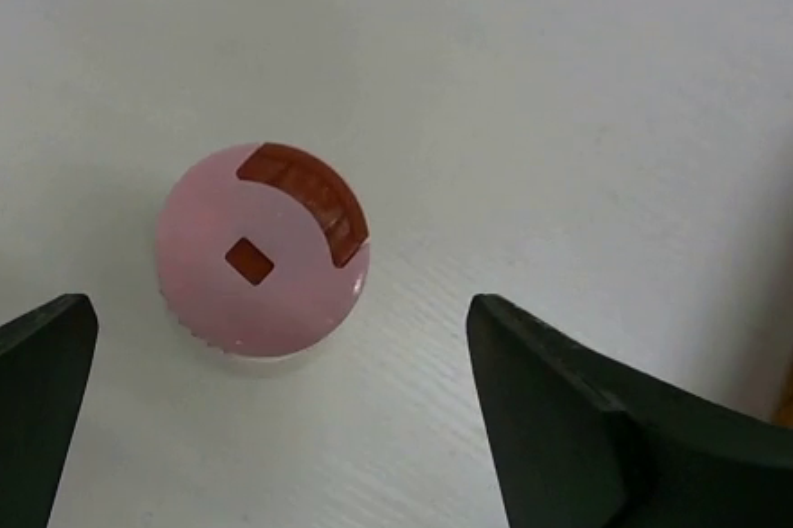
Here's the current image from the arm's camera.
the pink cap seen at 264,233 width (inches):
2
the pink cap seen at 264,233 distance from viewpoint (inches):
6
